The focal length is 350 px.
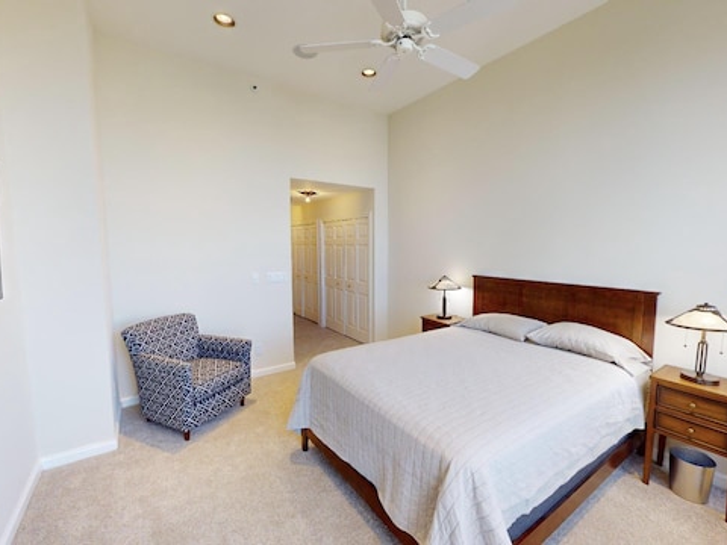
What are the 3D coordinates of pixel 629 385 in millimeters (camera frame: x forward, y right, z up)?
(2185, 1685, -715)

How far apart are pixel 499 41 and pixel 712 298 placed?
2647 mm

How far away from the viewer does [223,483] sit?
227 centimetres

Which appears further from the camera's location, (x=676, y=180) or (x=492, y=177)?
(x=492, y=177)

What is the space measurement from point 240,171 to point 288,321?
1.81m

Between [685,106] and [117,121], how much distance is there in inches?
175

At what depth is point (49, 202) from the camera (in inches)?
91.5

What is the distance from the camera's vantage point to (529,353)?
258 centimetres

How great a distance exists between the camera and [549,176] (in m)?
3.08

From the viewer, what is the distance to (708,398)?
1.99m

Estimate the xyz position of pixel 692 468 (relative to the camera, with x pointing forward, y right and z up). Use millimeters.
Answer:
(2067, 1981, -1179)

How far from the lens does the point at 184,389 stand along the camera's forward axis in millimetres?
2695

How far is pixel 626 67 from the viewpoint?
2.57 meters

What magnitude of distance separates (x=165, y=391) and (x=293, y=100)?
3300mm

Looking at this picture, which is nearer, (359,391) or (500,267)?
(359,391)

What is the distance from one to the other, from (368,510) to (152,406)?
1973 millimetres

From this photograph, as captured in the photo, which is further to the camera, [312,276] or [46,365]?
[312,276]

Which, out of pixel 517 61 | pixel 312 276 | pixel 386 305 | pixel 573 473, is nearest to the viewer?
pixel 573 473

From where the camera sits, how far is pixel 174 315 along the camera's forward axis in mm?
3380

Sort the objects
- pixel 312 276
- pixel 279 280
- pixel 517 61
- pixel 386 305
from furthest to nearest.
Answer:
1. pixel 312 276
2. pixel 386 305
3. pixel 279 280
4. pixel 517 61

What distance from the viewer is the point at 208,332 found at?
148 inches

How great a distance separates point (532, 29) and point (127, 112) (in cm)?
365

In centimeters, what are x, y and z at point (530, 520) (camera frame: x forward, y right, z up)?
(164, 80, -118)
